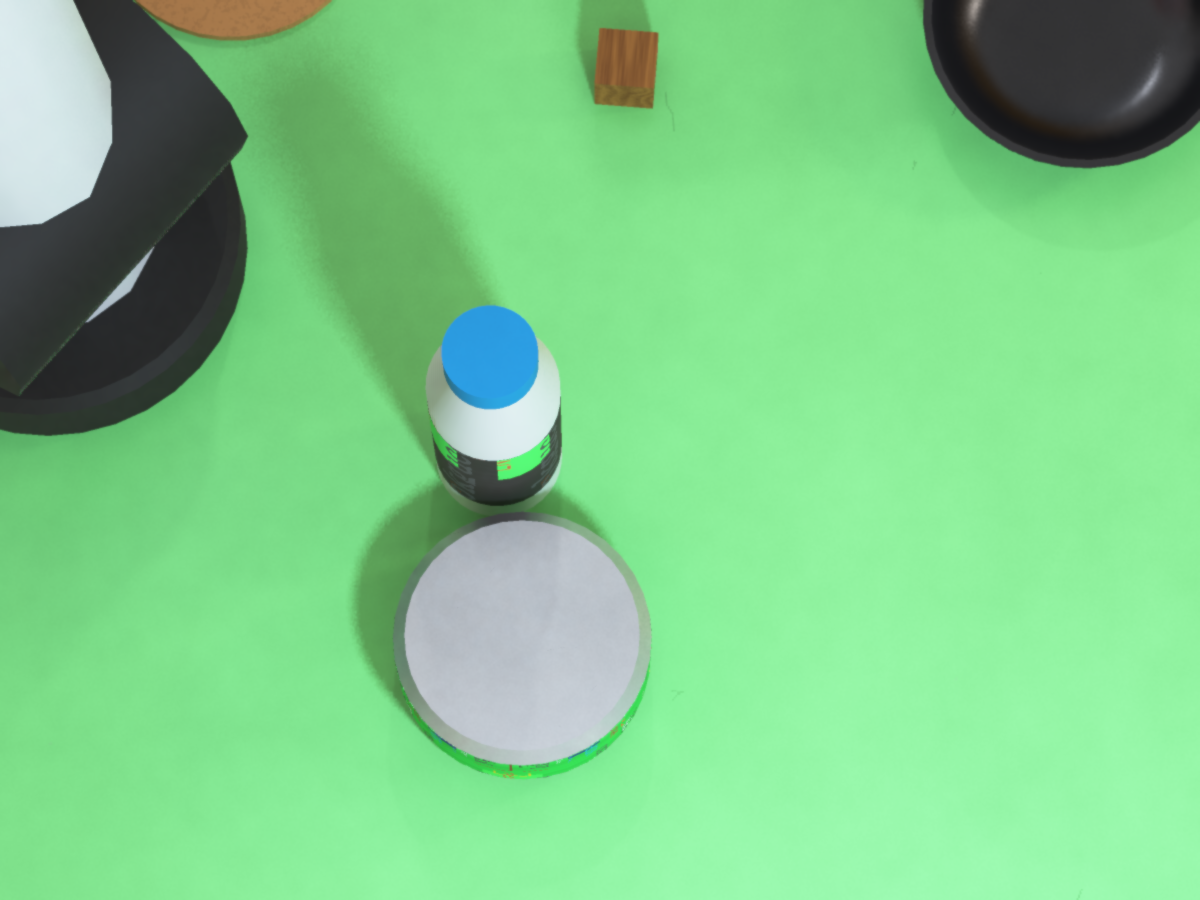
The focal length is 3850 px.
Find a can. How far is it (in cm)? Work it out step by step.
Pixel: (522, 645)
Edges: (522, 512), (522, 779)
Span in pixels = 779 - 512 = 267 px
Real span ≈ 8.8 cm
Depth = focal length × real span / span in pixels = 3850 × 8.8 / 267 = 126.9 cm
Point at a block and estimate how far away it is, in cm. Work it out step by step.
Pixel: (626, 68)
Edges: (623, 105), (629, 30)
Span in pixels = √((629 - 623)² + (105 - 30)²) = 75 px
Real span ≈ 2.6 cm
Depth = focal length × real span / span in pixels = 3850 × 2.6 / 75 = 133.5 cm
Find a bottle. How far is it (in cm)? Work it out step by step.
Pixel: (495, 412)
Edges: (430, 417), (560, 401)
Span in pixels = √((560 - 430)² + (417 - 401)²) = 131 px
Real span ≈ 4.2 cm
Depth = focal length × real span / span in pixels = 3850 × 4.2 / 131 = 123.4 cm
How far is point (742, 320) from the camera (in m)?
1.323
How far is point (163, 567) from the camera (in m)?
1.300
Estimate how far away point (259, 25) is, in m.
1.346
